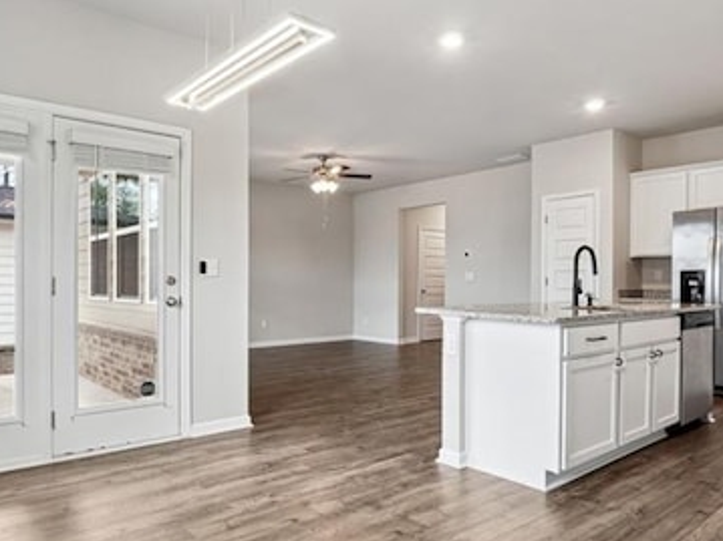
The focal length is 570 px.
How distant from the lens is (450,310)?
3.39 meters

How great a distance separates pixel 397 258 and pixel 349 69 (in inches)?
208

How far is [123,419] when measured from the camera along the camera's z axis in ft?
12.4

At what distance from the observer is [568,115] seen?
18.9 ft

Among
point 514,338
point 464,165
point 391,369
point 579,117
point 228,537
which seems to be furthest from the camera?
point 464,165

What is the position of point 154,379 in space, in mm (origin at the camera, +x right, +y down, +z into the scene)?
(-1379, 734, 3929)

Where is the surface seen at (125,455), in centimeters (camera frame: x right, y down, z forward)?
(-145, 116, 364)

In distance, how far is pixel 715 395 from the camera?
5190 millimetres

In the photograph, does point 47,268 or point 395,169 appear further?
point 395,169

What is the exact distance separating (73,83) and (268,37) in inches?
86.3

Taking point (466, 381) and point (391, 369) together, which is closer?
point (466, 381)

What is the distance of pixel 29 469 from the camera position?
3.39 m

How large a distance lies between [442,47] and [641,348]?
252cm

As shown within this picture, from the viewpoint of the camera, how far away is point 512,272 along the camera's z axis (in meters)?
8.19

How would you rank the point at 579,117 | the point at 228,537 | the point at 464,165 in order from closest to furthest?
the point at 228,537, the point at 579,117, the point at 464,165

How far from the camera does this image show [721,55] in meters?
4.10

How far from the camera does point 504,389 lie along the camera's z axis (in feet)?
10.3

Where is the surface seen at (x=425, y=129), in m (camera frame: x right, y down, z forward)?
(0.75, -1.58, 6.39)

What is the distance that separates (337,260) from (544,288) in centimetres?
437

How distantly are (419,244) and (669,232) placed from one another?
4.87 meters

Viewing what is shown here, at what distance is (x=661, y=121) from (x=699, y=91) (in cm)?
97

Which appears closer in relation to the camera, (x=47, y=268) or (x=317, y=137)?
(x=47, y=268)

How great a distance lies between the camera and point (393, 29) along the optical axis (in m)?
3.87
